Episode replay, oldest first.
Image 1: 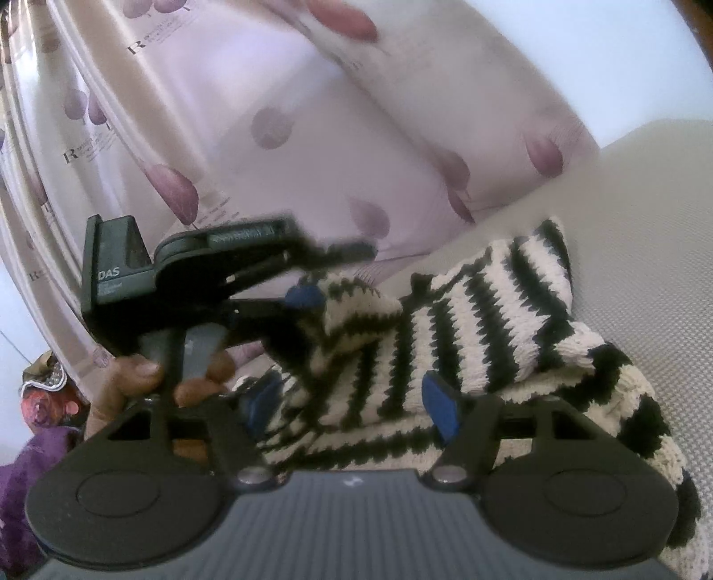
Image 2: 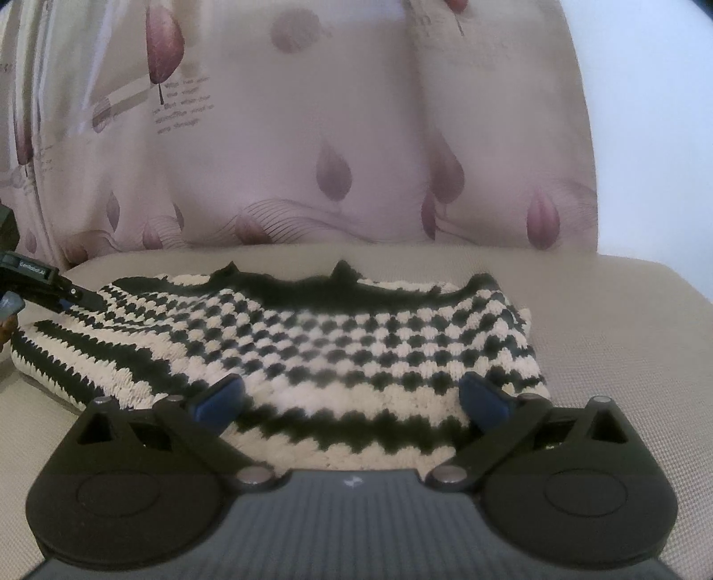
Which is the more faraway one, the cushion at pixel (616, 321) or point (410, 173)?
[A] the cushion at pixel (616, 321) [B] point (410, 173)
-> B
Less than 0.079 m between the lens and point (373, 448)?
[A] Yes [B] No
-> B
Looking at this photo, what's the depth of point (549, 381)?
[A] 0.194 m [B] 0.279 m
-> A
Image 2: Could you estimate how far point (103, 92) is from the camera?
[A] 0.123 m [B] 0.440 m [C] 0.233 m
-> B
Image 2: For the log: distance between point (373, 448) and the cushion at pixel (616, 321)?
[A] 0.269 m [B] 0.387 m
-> A
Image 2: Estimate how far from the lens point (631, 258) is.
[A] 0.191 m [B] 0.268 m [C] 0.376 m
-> C
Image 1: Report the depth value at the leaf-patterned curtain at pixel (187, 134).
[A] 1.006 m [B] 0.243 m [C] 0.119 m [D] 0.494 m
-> D
